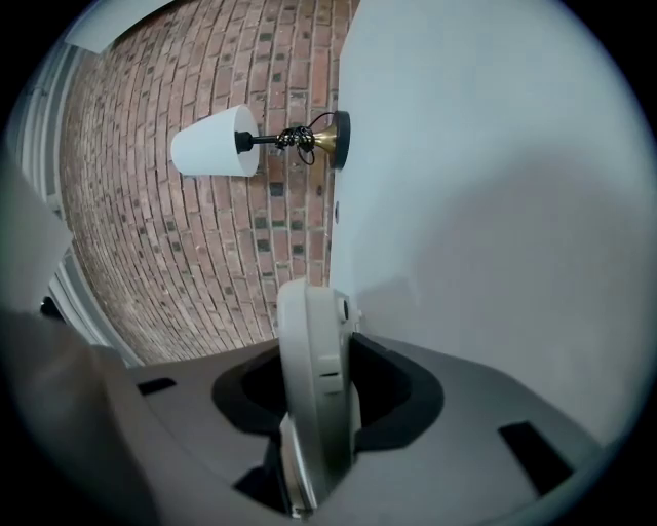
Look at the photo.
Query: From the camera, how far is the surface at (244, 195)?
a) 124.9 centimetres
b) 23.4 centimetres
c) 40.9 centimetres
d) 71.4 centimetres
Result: c)
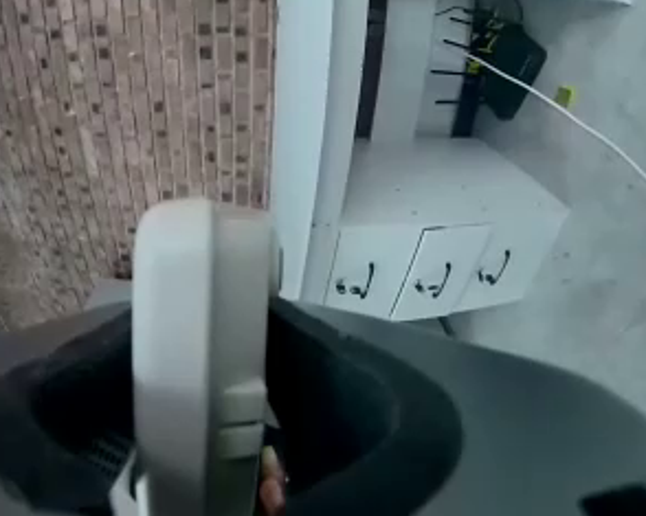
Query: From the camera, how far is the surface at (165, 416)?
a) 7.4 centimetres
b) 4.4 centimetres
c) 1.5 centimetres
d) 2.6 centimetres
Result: a)
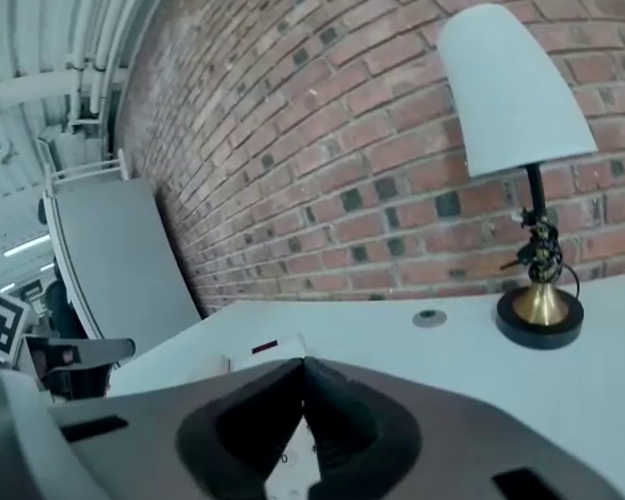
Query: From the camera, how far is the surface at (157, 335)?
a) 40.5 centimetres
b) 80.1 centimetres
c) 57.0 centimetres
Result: b)
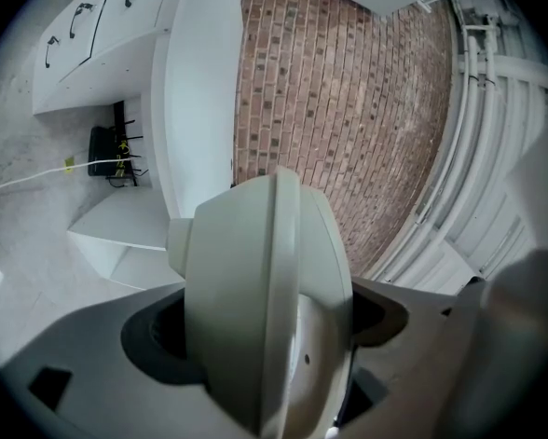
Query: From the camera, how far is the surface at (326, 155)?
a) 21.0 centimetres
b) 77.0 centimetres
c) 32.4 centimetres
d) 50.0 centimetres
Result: b)
